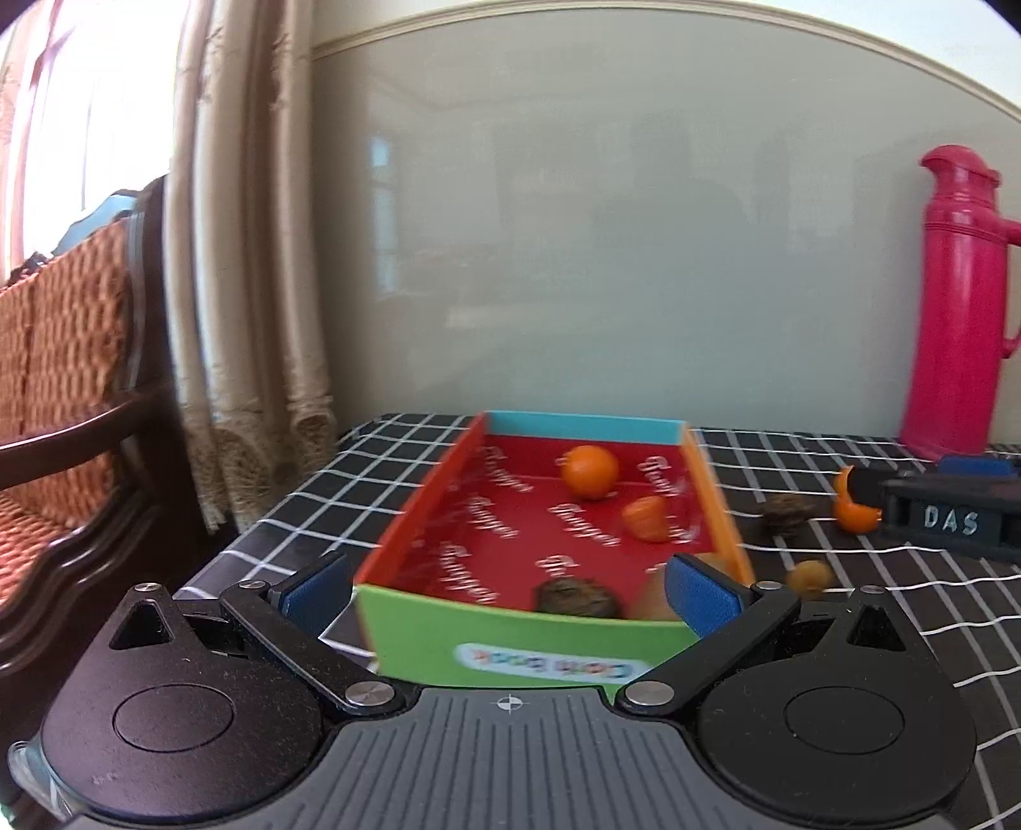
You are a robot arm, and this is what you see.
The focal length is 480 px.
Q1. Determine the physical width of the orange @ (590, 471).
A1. approx. 4.4 centimetres

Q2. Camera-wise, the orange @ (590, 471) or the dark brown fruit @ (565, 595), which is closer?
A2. the dark brown fruit

